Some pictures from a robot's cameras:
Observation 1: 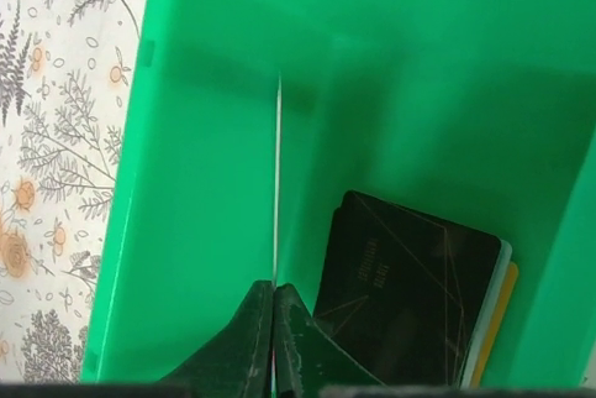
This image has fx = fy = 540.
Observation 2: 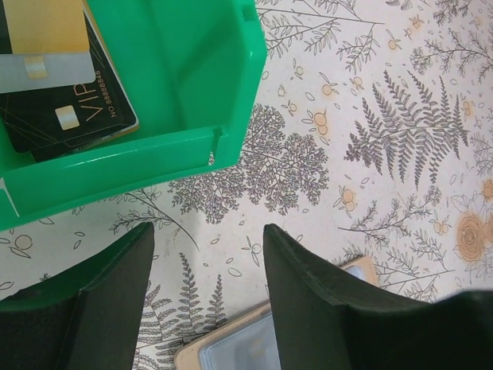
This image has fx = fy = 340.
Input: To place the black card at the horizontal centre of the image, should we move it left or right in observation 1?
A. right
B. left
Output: B
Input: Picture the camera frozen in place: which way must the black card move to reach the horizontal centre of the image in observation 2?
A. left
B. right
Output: B
